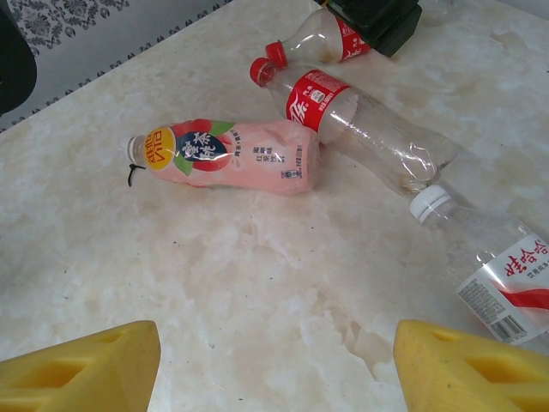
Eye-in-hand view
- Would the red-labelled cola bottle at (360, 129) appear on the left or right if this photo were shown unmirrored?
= right
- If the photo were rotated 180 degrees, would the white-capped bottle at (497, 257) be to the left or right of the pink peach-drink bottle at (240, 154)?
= left
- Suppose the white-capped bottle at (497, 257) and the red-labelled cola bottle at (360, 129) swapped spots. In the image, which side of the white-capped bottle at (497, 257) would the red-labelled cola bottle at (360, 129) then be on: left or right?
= right
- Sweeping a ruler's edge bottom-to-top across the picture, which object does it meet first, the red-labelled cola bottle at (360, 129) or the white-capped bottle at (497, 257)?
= the white-capped bottle
